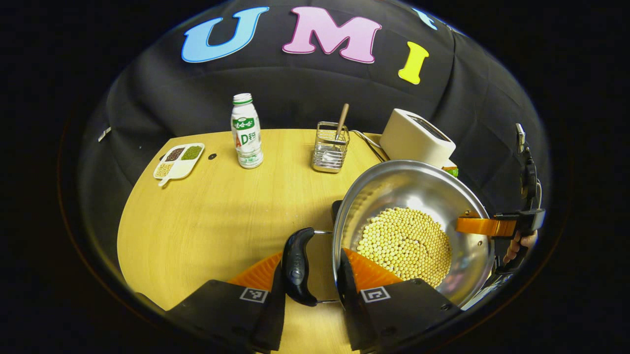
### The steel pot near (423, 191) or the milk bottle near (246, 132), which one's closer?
The steel pot

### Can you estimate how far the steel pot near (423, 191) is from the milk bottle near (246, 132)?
377 millimetres

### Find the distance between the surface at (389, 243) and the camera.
198 millimetres

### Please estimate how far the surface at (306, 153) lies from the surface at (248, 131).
194 millimetres

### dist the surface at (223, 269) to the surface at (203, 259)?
49 millimetres

